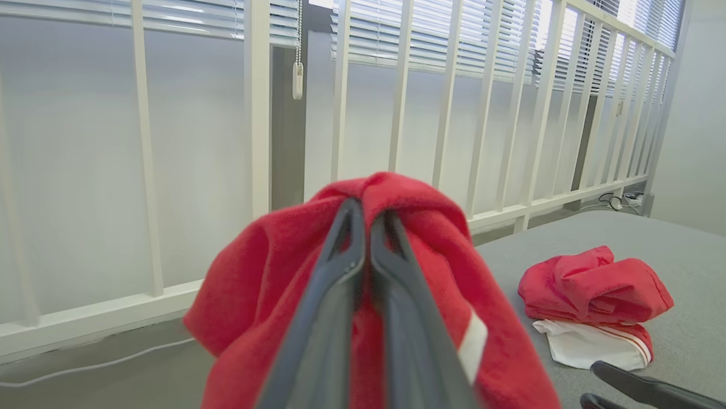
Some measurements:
Where along the depth axis is the spot at pixel 545,339, counting from the camera? A rough figure will do.
Answer:
49 centimeters
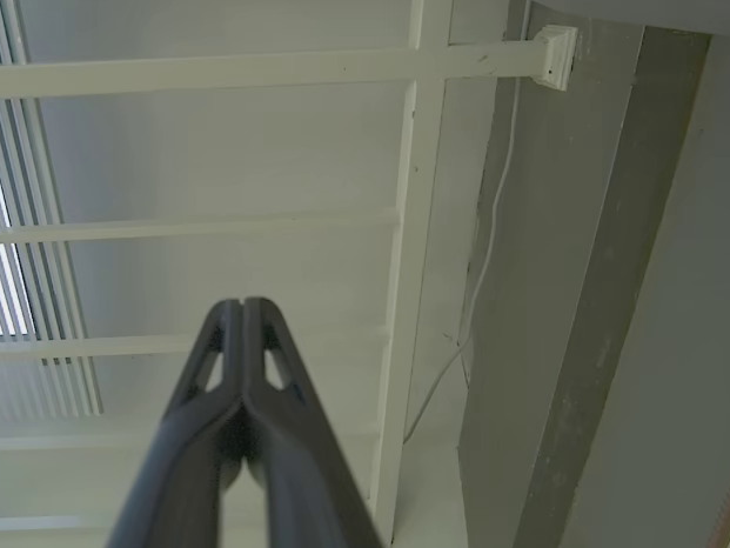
Where along the depth axis is the spot at pixel 728,232, counting from the camera? A rough figure will do.
Answer:
65 centimeters
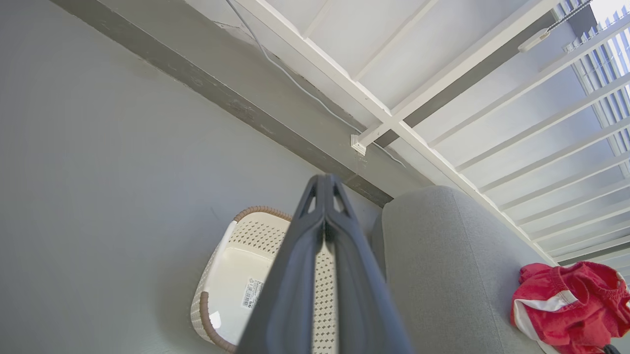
Where along the depth axis is the spot at pixel 97,276, counting from the camera? A rough figure will do.
Answer:
36 centimeters
